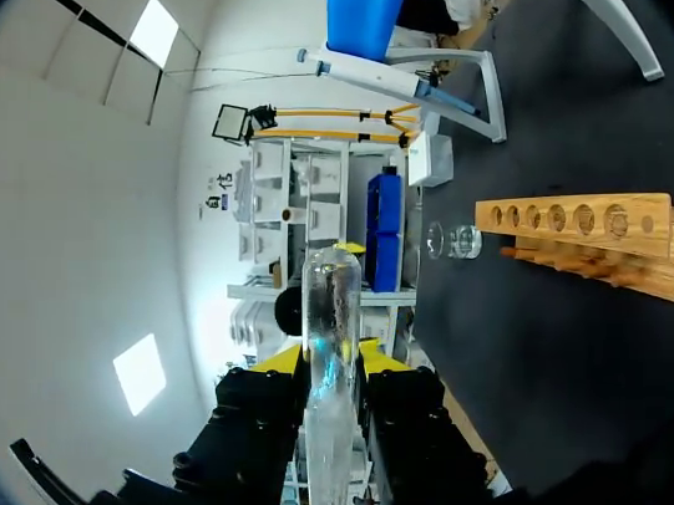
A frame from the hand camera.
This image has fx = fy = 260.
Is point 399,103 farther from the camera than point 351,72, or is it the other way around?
Point 399,103
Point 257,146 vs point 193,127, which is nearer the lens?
Point 257,146
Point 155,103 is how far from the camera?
Approx. 5.5 feet
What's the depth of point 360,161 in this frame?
Approx. 7.6 feet
